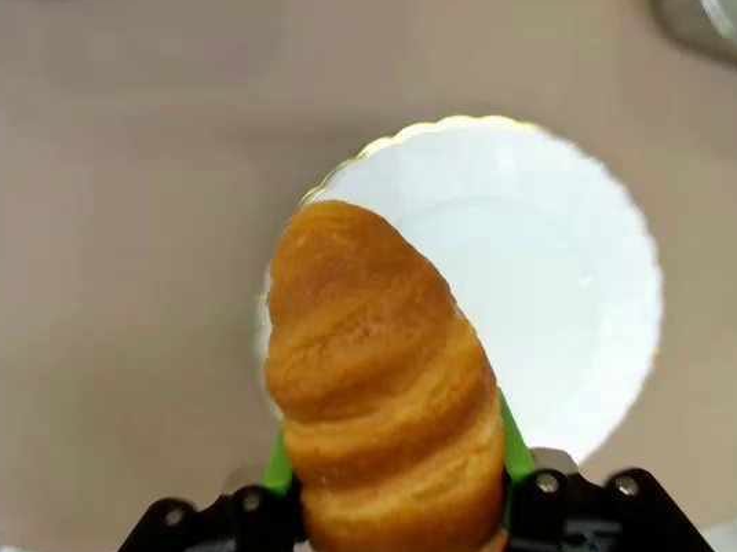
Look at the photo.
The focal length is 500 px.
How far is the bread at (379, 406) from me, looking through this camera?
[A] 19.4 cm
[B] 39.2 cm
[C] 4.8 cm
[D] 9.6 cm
[D] 9.6 cm
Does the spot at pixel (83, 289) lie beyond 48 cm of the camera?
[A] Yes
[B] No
[B] No
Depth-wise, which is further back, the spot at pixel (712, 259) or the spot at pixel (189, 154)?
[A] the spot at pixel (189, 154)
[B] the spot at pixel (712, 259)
[B] the spot at pixel (712, 259)
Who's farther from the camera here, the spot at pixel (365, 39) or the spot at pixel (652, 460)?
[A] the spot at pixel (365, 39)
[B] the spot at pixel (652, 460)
[B] the spot at pixel (652, 460)
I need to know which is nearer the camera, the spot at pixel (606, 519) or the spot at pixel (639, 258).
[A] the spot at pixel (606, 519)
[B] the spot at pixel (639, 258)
[A] the spot at pixel (606, 519)
